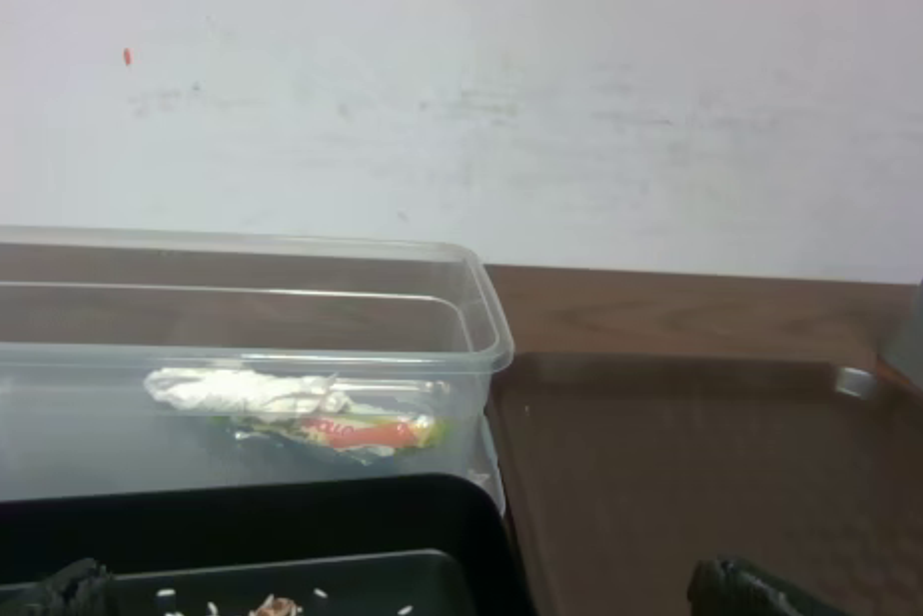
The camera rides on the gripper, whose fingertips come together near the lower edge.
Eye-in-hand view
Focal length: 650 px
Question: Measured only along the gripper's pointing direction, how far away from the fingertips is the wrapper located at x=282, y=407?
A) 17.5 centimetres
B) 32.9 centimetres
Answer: A

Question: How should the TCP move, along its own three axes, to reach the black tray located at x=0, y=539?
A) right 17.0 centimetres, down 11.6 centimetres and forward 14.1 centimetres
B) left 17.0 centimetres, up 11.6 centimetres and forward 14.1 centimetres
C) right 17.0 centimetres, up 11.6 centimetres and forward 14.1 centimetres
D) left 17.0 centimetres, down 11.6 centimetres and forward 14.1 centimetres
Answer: D

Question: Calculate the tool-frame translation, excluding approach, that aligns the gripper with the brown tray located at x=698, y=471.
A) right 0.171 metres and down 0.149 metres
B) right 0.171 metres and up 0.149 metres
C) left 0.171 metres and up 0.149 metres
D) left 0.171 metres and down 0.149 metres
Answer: A

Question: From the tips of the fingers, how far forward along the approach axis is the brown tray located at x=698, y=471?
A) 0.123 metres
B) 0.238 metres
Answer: B

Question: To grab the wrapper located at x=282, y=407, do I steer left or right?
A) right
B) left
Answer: B

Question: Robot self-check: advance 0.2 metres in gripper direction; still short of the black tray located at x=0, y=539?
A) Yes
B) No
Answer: B

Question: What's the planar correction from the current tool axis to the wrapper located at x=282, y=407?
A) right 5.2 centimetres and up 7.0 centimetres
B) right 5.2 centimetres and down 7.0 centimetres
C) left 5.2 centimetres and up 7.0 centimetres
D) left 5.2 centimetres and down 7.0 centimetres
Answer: D

